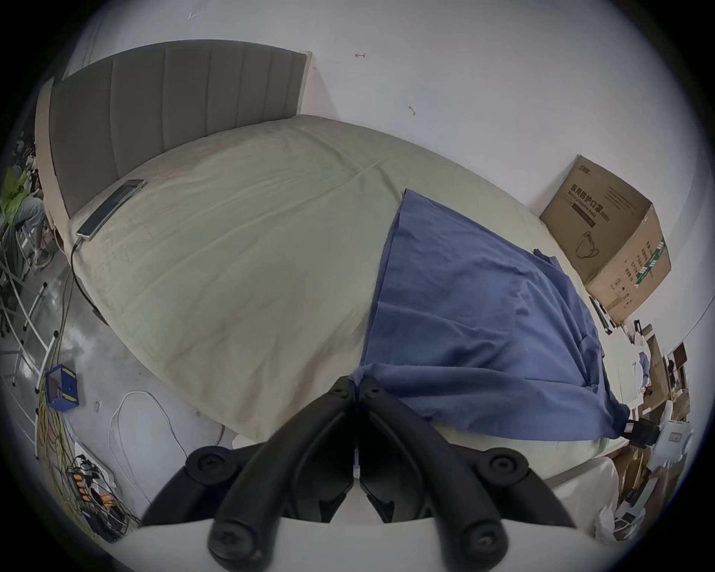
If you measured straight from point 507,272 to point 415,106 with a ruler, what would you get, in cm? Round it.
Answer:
96
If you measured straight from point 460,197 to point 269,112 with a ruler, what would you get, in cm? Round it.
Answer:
85
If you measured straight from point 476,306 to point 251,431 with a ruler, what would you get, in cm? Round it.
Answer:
26
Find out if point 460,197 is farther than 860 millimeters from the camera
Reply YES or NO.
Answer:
NO
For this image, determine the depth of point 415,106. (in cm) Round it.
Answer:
75
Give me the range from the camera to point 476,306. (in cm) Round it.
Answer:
23
